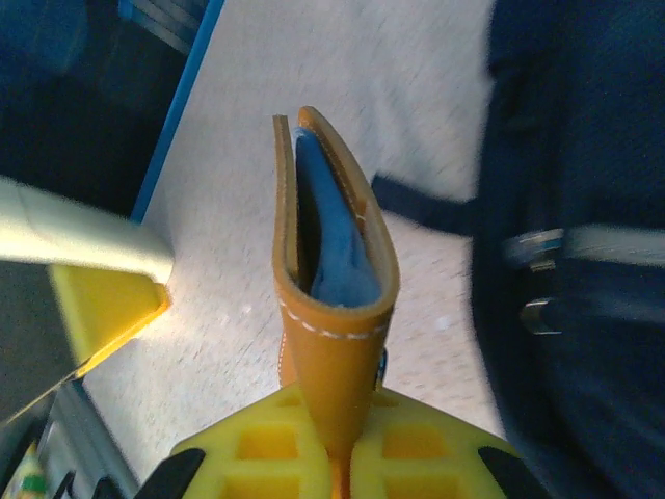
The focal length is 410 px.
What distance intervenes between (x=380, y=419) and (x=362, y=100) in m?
0.31

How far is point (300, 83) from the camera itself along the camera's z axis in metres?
0.40

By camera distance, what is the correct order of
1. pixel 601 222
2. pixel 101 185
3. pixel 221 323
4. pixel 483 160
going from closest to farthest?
pixel 601 222
pixel 483 160
pixel 221 323
pixel 101 185

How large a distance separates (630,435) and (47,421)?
0.73 metres

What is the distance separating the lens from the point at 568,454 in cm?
13.7

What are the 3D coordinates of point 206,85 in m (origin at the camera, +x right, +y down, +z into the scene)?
(-0.166, -0.219, 0.527)

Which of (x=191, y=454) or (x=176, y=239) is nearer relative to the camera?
(x=191, y=454)

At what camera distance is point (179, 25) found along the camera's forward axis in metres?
0.58

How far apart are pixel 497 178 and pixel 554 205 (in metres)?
0.05

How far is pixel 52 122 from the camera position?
0.51m

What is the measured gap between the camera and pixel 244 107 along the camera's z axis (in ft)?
1.49

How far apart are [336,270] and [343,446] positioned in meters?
0.03

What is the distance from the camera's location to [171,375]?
1.399ft

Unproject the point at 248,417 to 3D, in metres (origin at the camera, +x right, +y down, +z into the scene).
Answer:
(-0.015, 0.030, 0.073)

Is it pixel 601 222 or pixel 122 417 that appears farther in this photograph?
pixel 122 417

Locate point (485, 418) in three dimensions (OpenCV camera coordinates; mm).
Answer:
(84, 91, 223)

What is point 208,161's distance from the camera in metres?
0.48

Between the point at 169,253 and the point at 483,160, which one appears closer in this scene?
the point at 483,160

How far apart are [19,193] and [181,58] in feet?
1.06

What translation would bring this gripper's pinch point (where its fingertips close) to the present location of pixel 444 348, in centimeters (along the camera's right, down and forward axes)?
(6.6, 2.3, 15.5)

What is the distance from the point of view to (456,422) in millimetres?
71

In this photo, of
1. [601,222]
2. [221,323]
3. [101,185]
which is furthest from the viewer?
[101,185]

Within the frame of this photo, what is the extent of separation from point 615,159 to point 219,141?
1.398ft

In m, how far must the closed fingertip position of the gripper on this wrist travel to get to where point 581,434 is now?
0.09

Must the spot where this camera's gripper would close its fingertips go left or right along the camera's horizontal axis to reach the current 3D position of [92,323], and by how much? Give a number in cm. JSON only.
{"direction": "left", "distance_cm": 8.1}

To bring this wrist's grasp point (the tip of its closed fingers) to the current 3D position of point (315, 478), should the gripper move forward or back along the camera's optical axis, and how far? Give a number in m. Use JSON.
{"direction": "back", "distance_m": 0.037}

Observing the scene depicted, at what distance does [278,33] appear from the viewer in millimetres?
446
